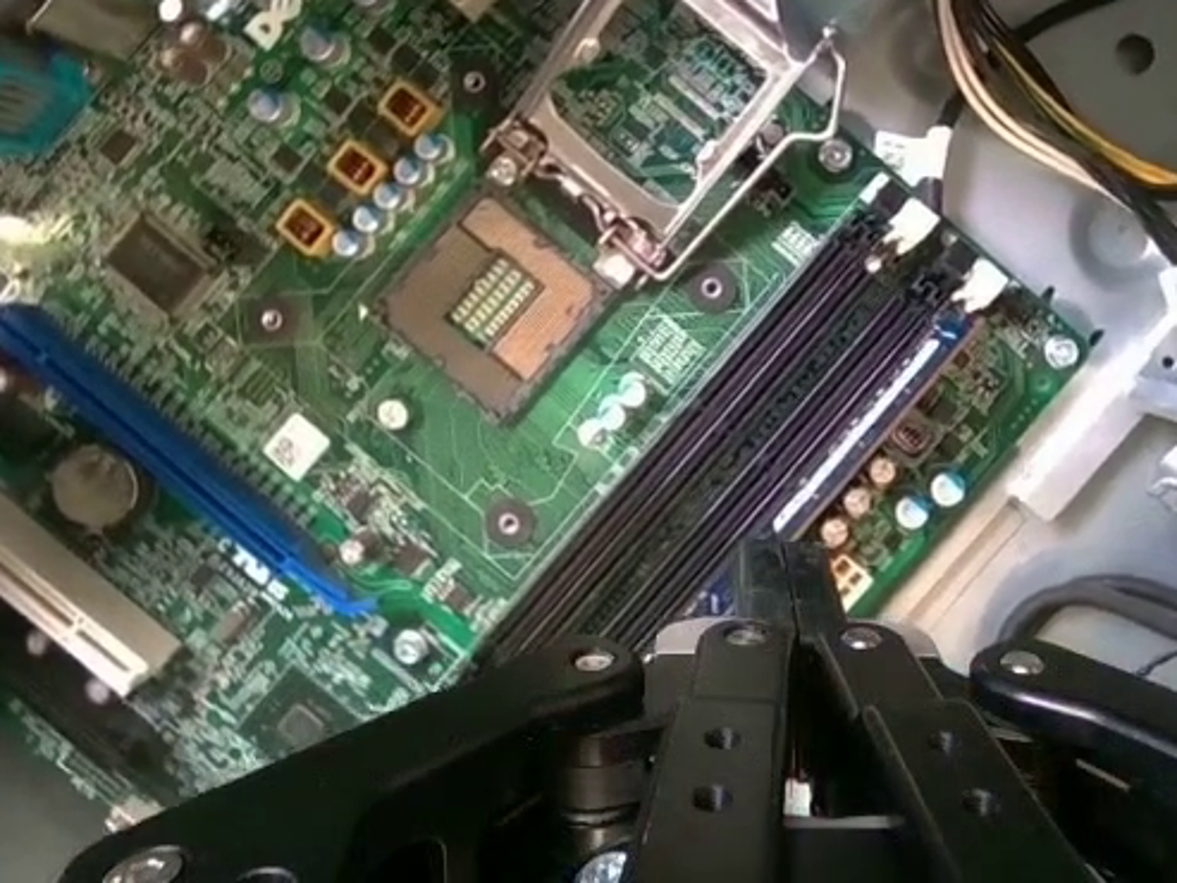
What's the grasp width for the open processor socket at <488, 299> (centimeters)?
4.0 centimeters

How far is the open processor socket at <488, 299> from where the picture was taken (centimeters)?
22.5 centimeters

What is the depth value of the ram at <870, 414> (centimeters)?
21.6 centimeters

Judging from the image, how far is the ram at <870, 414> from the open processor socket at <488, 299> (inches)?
3.7 inches

